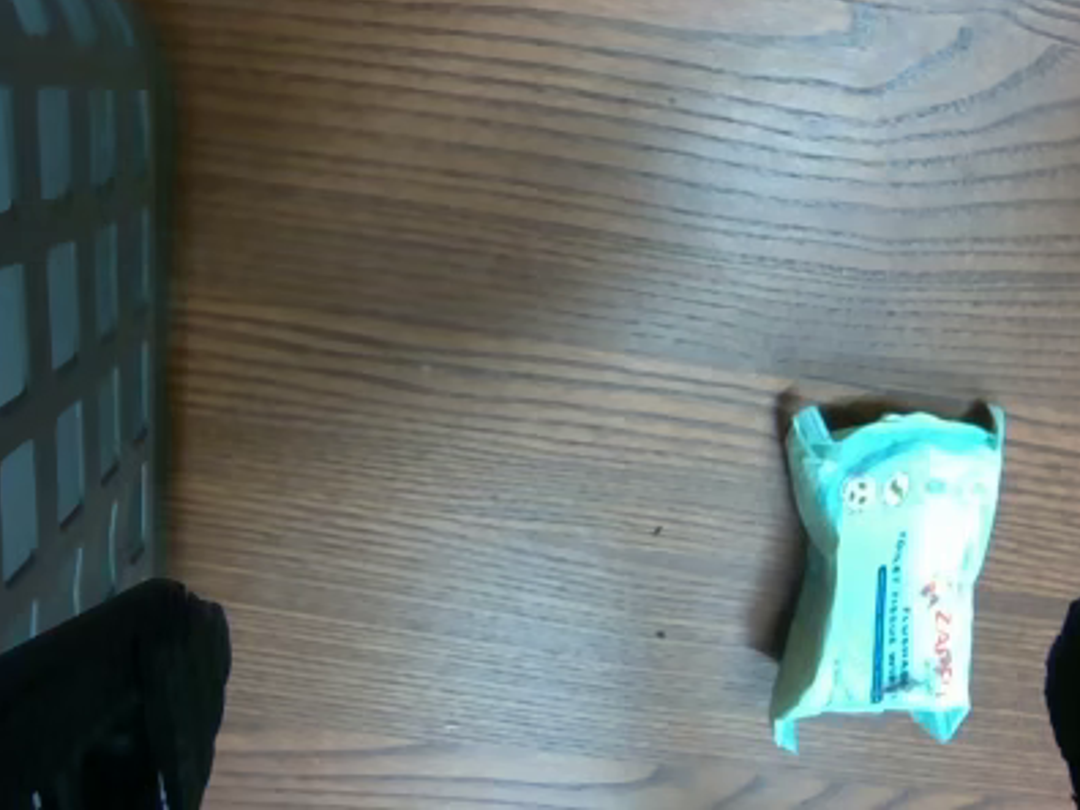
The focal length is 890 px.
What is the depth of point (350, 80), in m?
0.27
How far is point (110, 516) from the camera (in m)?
0.24
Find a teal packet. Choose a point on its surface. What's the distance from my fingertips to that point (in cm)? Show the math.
Where the fingertips would meet: pixel (619, 635), depth ≈ 9.5 cm
Teal packet: pixel (893, 478), depth ≈ 28.5 cm
Forward = object depth - fingertip depth = 28.5 - 9.5 = 19.0 cm
Right of the fingertips ≈ 8.6 cm
Down from the fingertips ≈ 1.7 cm
Distance = √(forward² + right² + down²) = √(19.0² + 8.6² + 1.7²) = 20.9 cm
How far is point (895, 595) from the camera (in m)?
0.29
